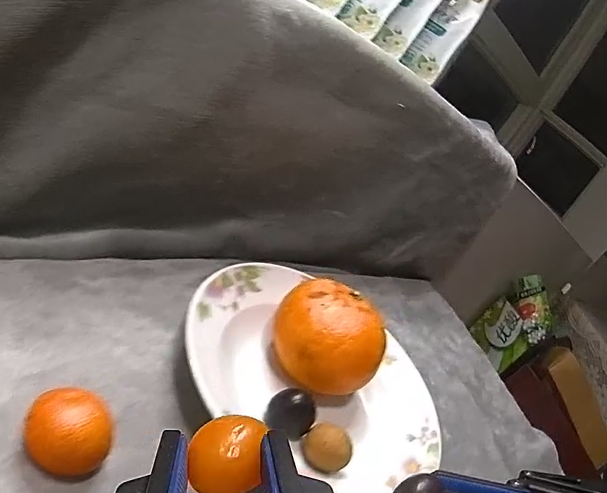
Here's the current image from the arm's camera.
**Question:** Tell me the distance between pixel (544, 271) and pixel (243, 433).
[a] 0.915 m [b] 0.550 m
**Answer:** [a] 0.915 m

**Question:** how far between pixel (138, 420) and pixel (32, 200)
[a] 0.090 m [b] 0.140 m [c] 0.219 m
**Answer:** [b] 0.140 m

**Question:** Tell me the distance from the viewpoint to pixel (357, 144).
[a] 0.631 m [b] 0.336 m
**Answer:** [b] 0.336 m

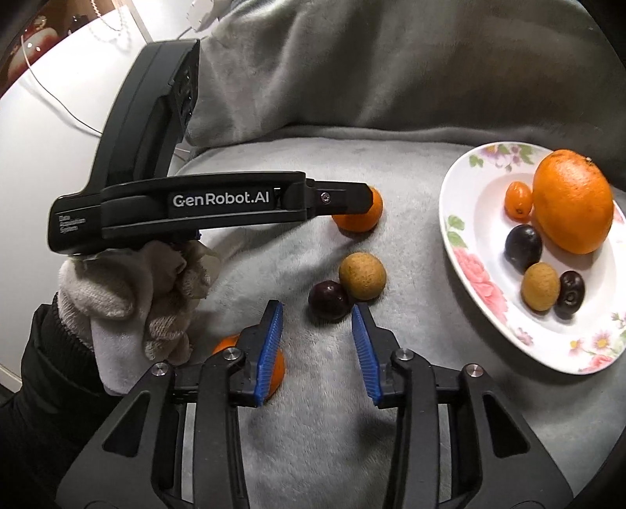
**Question:** Tell me the distance between pixel (385, 318) and pixel (312, 391).
[a] 0.058 m [b] 0.033 m [c] 0.103 m
**Answer:** [a] 0.058 m

**Question:** how far between pixel (155, 106) and pixel (329, 172)
[a] 0.113 m [b] 0.175 m
**Answer:** [b] 0.175 m

**Question:** Tell me the distance from the viewpoint to pixel (385, 318).
[a] 0.063 m [b] 0.129 m
**Answer:** [b] 0.129 m

